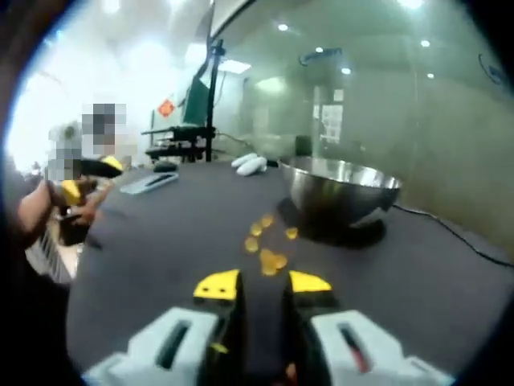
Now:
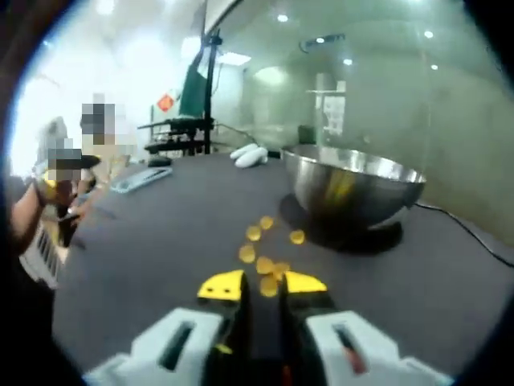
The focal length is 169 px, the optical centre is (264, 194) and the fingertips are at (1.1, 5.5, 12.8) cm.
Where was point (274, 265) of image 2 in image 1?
[274, 256]
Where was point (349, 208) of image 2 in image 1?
[338, 211]
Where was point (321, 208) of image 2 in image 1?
[314, 210]
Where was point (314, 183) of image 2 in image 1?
[307, 190]
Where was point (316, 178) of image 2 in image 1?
[308, 186]
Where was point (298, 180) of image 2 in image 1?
[293, 187]
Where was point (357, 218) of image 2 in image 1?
[345, 218]
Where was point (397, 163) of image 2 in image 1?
[380, 172]
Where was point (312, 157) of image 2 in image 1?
[304, 168]
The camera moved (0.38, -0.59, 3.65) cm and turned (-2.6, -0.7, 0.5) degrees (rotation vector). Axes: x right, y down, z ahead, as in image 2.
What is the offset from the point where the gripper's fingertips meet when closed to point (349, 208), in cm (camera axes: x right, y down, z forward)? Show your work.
In image 1: (338, 211)
Lens distortion: too large to triangulate
Depth ≈ 13.4 cm
Right of the camera ≈ 7.5 cm
Down from the camera ≈ 1.2 cm
Offset = (right, down, depth) - fingertips = (7.5, 1.2, 13.4) - (1.1, 5.5, 12.8) = (6.4, -4.3, 0.6) cm
Would the fingertips close on that exact spot? no
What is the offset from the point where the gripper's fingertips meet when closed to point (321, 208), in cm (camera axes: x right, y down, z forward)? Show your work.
In image 1: (314, 210)
Lens distortion: small
Without the rotation = (314, 210) rotated by (2.6, 0.7, -0.5) degrees = (316, 202)
Disparity in y = 202 - 208 = -6 px, too small to triangulate
Depth ≈ 15.9 cm
Right of the camera ≈ 5.6 cm
Down from the camera ≈ 1.4 cm
Offset = (right, down, depth) - fingertips = (5.6, 1.4, 15.9) - (1.1, 5.5, 12.8) = (4.5, -4.1, 3.1) cm
Would the fingertips close on that exact spot? no
